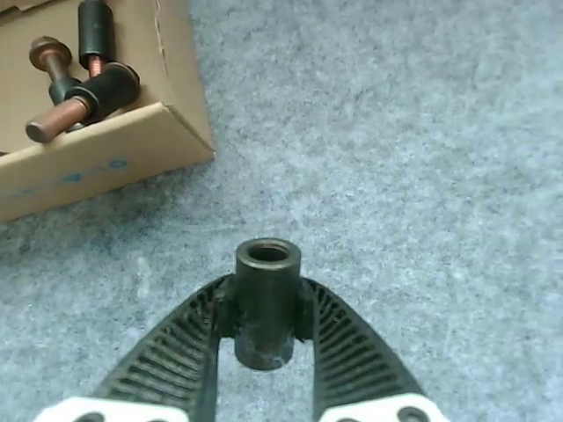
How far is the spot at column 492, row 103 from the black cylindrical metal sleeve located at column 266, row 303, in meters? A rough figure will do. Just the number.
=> 0.14
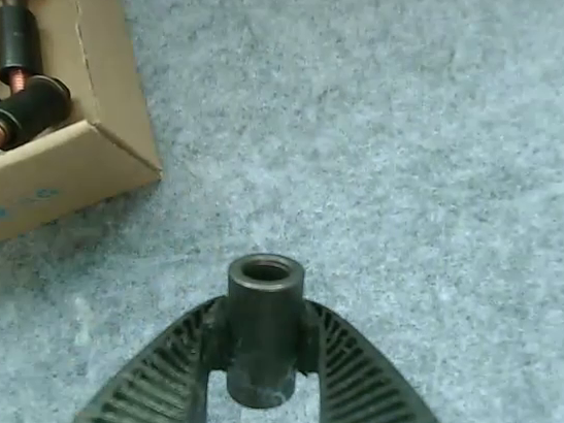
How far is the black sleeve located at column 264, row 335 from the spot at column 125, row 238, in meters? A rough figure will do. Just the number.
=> 0.11
